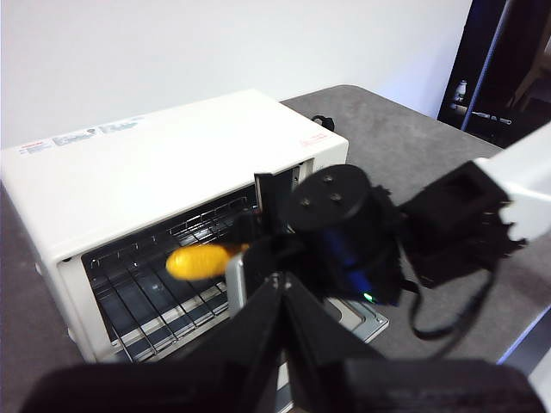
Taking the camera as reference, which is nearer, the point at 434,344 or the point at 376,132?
the point at 434,344

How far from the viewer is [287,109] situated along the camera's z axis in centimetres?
54.0

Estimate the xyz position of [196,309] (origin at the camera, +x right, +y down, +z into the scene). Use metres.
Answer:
(-0.105, 0.127, 0.484)

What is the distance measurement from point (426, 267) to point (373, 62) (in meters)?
1.09

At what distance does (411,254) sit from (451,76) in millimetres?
1624

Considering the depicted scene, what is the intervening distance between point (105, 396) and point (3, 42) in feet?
2.49

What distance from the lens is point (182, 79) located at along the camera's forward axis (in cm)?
85.2

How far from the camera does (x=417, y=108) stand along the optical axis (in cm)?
157.6

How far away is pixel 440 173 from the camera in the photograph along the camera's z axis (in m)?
0.82

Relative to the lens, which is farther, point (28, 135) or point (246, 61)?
point (246, 61)

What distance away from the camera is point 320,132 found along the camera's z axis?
0.49 metres

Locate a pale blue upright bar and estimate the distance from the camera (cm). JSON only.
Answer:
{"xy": [487, 61], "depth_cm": 157.0}

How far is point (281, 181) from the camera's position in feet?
1.63

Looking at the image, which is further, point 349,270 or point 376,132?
point 376,132

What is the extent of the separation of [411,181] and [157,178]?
1.809 feet

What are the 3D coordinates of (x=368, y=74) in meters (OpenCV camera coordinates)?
(0.273, -0.422, 1.246)

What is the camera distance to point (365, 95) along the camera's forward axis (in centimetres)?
111.5

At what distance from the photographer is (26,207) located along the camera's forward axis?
353mm
